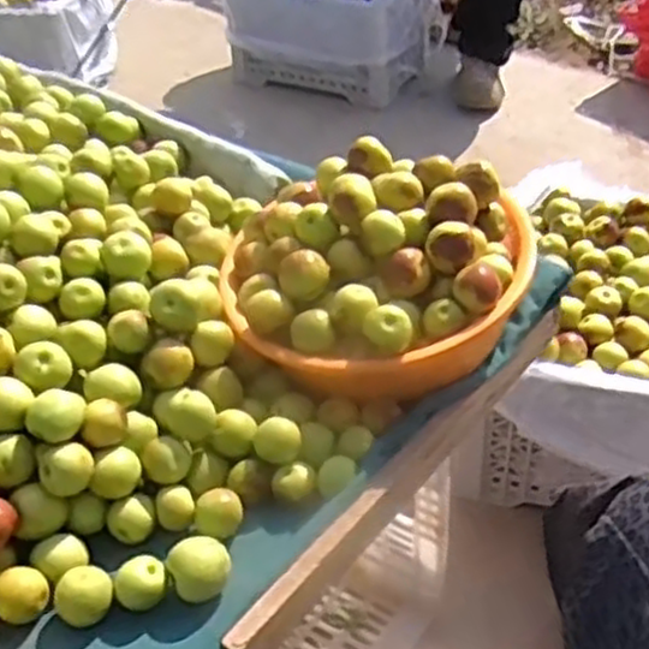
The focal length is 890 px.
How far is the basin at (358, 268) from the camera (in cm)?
74.2
